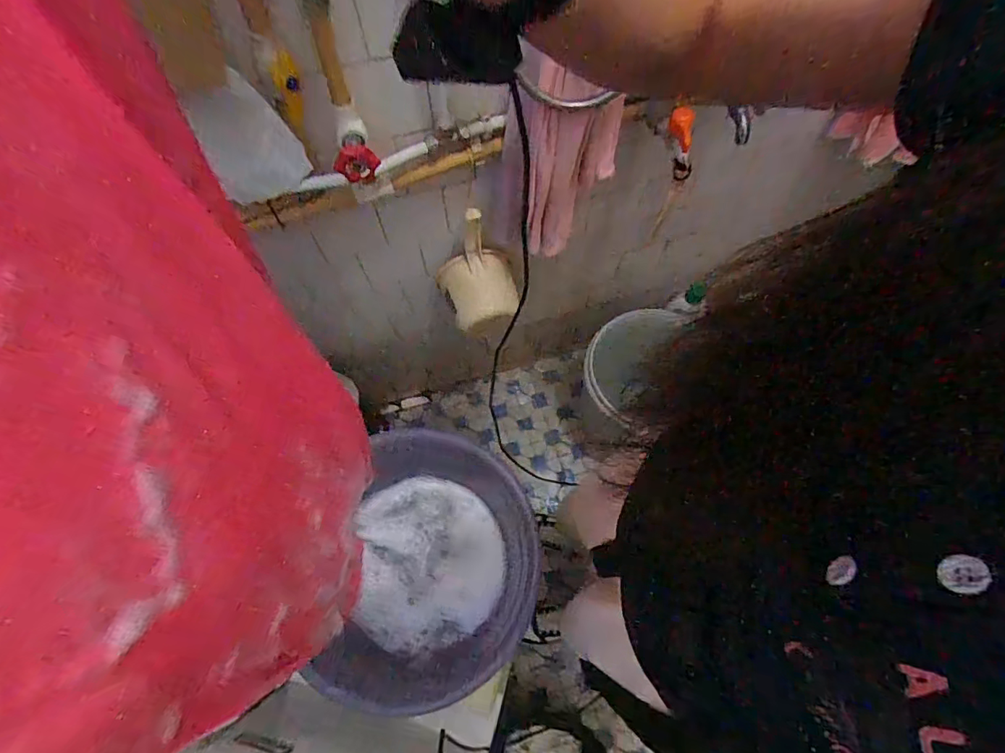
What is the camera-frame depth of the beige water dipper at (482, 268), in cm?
90.7
